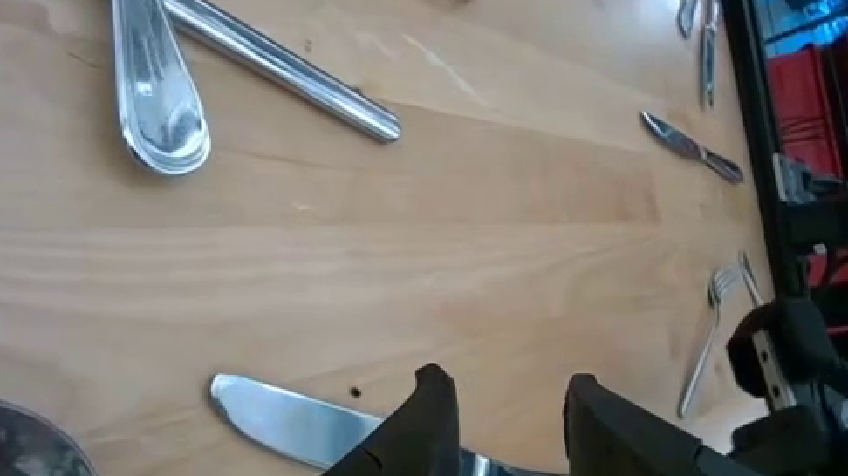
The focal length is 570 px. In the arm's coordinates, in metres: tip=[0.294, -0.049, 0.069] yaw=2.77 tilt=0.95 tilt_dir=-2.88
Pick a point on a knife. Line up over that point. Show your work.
Knife: pixel (304, 428)
Where the gripper would land: (272, 399)
Gap right in the image ≈ 0.011 m
Gap up in the image ≈ -0.009 m
Image right, in the arm's axes = (cos(yaw), sin(yaw)) = (cos(2.77), sin(2.77)) = (-0.932, 0.363)
Image up, in the arm's axes = (-sin(yaw), cos(yaw)) = (-0.363, -0.932)
Move = gap right · image right + gap up · image up = 0.011 · (-0.932, 0.363) + (-0.009) · (-0.363, -0.932) = (-0.007, 0.012) m
Goal = tip + move = (0.294, -0.049) + (-0.007, 0.012) = (0.287, -0.037) m
Length of the move = √((-0.007)² + 0.012²) = 0.014 m
Lined up to begin with (within 0.02 m)? 0.014 < 0.02, so yes
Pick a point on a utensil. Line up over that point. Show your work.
Utensil: pixel (164, 129)
Where the gripper would land: (272, 399)
Gap right in the image ≈ -0.037 m
Gap up in the image ≈ 0.070 m
Image right, in the arm's axes = (cos(yaw), sin(yaw)) = (cos(2.77), sin(2.77)) = (-0.932, 0.363)
Image up, in the arm's axes = (-sin(yaw), cos(yaw)) = (-0.363, -0.932)
Move = gap right · image right + gap up · image up = -0.037 · (-0.932, 0.363) + 0.070 · (-0.363, -0.932) = (0.009, -0.079) m
Goal = tip + move = (0.294, -0.049) + (0.009, -0.079) = (0.303, -0.128) m
Length of the move = √(0.009² + (-0.079)²) = 0.080 m
Lined up to begin with (within 0.02 m)? 0.080 ≥ 0.02, so no
